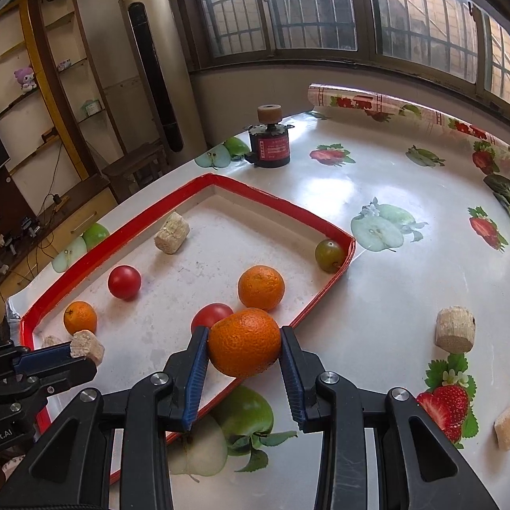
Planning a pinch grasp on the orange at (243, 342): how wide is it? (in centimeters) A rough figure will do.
Approx. 3 centimeters
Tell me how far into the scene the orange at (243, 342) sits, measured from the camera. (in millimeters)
Approx. 102 millimeters
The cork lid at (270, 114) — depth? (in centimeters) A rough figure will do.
Approx. 28 centimeters
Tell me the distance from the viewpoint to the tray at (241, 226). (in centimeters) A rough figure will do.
Approx. 26 centimeters
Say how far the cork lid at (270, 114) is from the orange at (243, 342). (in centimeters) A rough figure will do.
Approx. 30 centimeters
